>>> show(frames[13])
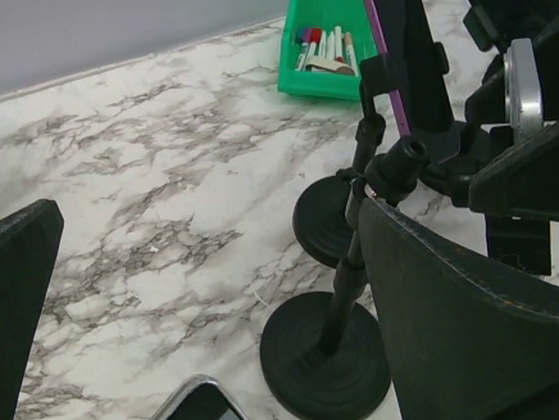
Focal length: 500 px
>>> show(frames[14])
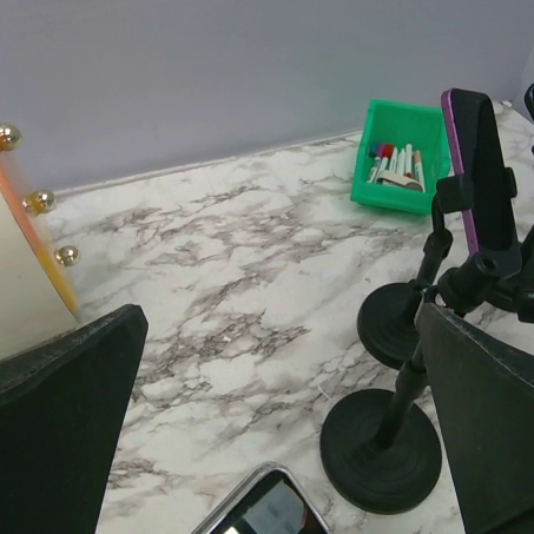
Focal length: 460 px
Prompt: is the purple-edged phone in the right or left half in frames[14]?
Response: Right

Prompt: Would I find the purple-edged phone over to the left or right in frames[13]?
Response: Right

